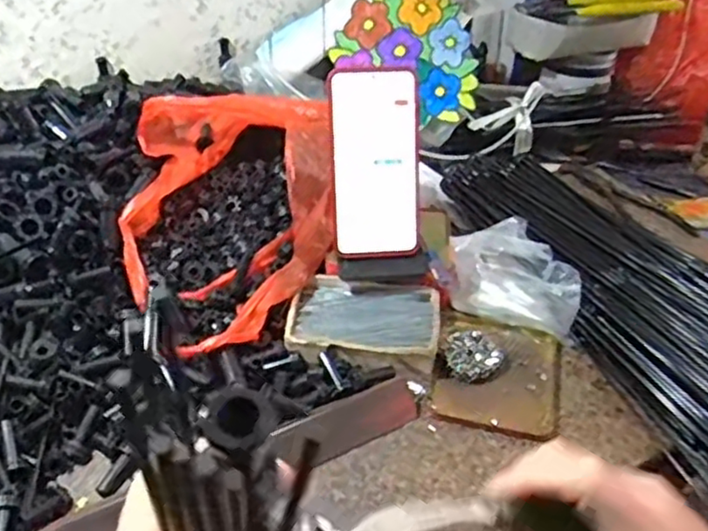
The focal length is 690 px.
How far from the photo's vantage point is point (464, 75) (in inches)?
32.12

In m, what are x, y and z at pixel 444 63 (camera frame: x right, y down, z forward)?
(0.106, -0.237, 0.807)

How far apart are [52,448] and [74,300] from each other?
0.444 feet

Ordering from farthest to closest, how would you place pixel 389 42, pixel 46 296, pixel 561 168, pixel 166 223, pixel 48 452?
pixel 561 168
pixel 389 42
pixel 166 223
pixel 46 296
pixel 48 452

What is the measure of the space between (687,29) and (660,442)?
641 mm

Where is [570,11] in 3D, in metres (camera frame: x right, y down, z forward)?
(0.278, -0.326, 0.886)

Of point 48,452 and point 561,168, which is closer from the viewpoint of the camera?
point 48,452

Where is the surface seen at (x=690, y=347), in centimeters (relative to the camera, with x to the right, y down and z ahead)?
(28.1, 6.8, 57.8)

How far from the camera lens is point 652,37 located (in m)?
0.916

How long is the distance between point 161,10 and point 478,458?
644mm

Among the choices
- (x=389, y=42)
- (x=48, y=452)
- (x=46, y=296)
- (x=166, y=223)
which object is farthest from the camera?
(x=389, y=42)

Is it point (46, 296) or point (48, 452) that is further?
point (46, 296)

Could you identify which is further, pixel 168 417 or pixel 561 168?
pixel 561 168

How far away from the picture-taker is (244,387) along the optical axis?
55.3 centimetres

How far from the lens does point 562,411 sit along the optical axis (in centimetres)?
57.4

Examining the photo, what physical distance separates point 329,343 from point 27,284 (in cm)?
26.6

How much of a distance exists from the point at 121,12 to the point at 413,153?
0.435m

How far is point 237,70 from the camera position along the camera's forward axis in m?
0.834

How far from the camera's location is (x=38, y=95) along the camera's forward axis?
2.498ft

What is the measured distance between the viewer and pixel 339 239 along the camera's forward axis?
0.620m

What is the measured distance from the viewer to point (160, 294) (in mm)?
599

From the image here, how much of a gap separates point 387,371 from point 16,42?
1.862ft

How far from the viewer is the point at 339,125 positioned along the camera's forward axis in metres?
0.599
